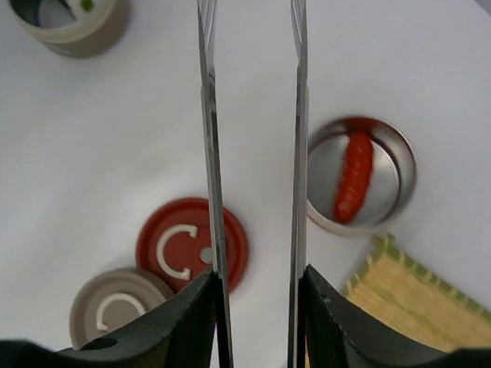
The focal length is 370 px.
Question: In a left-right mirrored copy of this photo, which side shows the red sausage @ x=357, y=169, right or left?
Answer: Left

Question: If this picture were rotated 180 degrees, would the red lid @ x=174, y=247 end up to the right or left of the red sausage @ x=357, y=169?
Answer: Right

